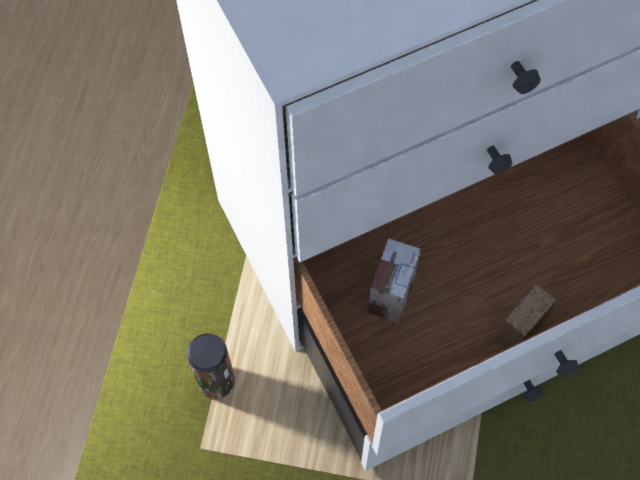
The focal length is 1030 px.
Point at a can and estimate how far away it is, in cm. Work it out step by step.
Pixel: (211, 365)
Edge pixels: (193, 372), (229, 360)
Span in the image = sqrt((229 - 193)^2 + (372 - 360)^2) = 38 px
Real span ≈ 4.9 cm
Distance from the camera = focal length * real span / span in the image = 1030 * 4.9 / 38 = 132.8 cm
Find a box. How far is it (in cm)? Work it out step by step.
Pixel: (393, 280)
Edge pixels: (375, 274), (411, 286)
Span in the image = sqrt((411 - 375)^2 + (286 - 274)^2) = 38 px
Real span ≈ 4.6 cm
Distance from the camera = focal length * real span / span in the image = 1030 * 4.6 / 38 = 124.7 cm
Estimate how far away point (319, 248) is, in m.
1.17
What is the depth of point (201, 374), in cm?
135.1
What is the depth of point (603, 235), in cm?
136.7
